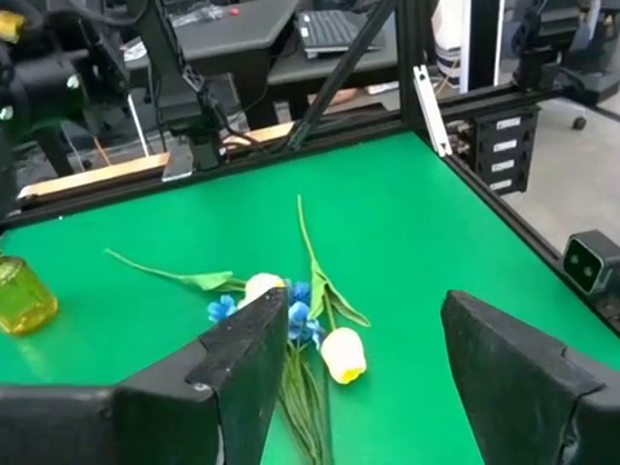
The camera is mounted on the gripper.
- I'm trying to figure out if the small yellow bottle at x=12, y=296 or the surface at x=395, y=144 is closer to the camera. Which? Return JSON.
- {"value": "small yellow bottle at x=12, y=296"}
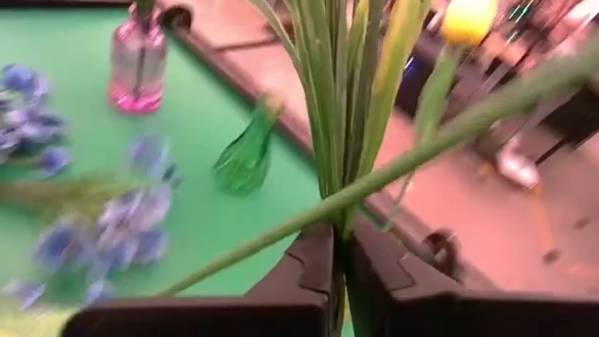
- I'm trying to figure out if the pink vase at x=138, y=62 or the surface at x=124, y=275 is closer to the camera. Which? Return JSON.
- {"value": "surface at x=124, y=275"}
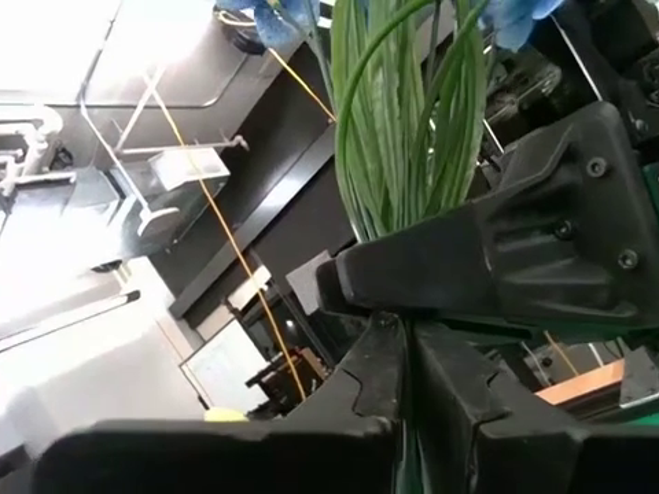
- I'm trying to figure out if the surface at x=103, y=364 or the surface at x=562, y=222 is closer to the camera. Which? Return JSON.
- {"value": "surface at x=562, y=222"}
